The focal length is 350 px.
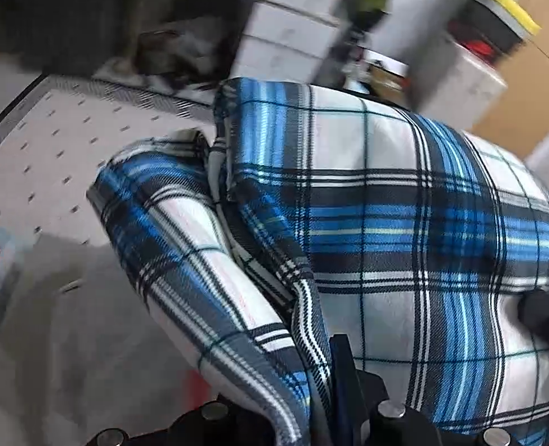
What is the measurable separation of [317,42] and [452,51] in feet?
1.990

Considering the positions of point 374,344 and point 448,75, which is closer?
point 374,344

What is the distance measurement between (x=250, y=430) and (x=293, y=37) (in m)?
1.472

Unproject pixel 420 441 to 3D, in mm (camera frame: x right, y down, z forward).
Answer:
(32, 48, 60)

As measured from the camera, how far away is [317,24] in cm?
124.4

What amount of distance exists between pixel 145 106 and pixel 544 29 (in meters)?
2.207

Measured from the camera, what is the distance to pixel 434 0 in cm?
137.4

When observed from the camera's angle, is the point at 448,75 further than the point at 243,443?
Yes

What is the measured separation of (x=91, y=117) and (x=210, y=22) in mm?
642

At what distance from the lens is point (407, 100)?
5.072 ft

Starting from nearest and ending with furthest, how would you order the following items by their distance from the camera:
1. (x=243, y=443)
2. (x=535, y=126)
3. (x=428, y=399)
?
(x=243, y=443) → (x=428, y=399) → (x=535, y=126)

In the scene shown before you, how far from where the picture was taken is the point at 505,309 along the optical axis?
164 millimetres

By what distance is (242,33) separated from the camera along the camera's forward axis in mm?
1310

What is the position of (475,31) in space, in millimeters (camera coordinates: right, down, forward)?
(881, -910, 1202)

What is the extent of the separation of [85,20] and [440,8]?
168.8cm

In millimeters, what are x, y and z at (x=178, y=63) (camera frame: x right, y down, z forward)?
(-448, -744, 1434)

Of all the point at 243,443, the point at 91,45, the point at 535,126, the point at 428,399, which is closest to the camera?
the point at 243,443

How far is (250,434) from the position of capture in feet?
0.246

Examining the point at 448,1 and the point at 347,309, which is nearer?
the point at 347,309

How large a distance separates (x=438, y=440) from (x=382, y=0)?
156.7 centimetres

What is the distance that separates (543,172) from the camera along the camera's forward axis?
1.865 m

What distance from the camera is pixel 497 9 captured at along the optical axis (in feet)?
3.497

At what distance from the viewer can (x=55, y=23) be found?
1105 mm
